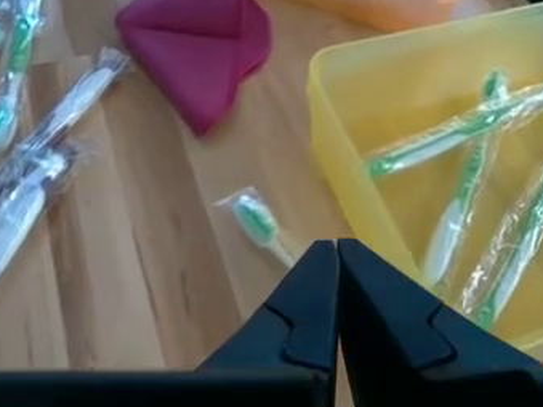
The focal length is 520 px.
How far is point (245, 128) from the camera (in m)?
0.342
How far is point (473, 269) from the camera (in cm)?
29.6
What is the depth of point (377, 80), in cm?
32.9
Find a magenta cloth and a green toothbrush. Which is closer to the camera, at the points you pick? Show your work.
Magenta cloth: pixel (196, 34), depth ≈ 36.9 cm
Green toothbrush: pixel (527, 223), depth ≈ 31.1 cm
Comparison: 31.1 < 36.9
Closer to the camera: green toothbrush
